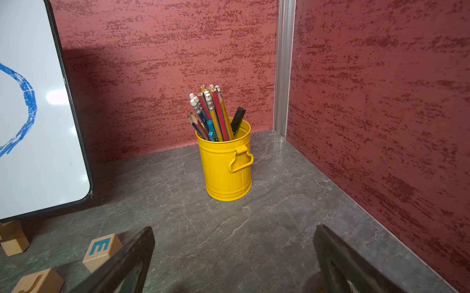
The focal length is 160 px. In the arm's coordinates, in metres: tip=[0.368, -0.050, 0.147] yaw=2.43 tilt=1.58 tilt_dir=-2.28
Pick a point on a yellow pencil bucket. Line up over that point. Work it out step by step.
Yellow pencil bucket: at (226, 164)
Spot straight below the gripper: below the image
Error right in the image ≈ -0.017 m
Error up in the image ≈ 0.154 m
Image right, in the arm's axes = (cos(yaw), sin(yaw)) = (cos(2.43), sin(2.43)) = (-0.757, 0.653)
Image up, in the arm's axes = (-sin(yaw), cos(yaw)) = (-0.653, -0.757)
Move = error right × image right + error up × image up = -0.017 × (-0.757, 0.653) + 0.154 × (-0.653, -0.757) = (-0.088, -0.128) m
Target = tip + move = (0.368, -0.050) + (-0.088, -0.128) = (0.280, -0.178) m
Length of the move = √((-0.088)² + (-0.128)²) = 0.155 m
Lined up already (within 0.02 m)? 0.155 ≥ 0.02, so no
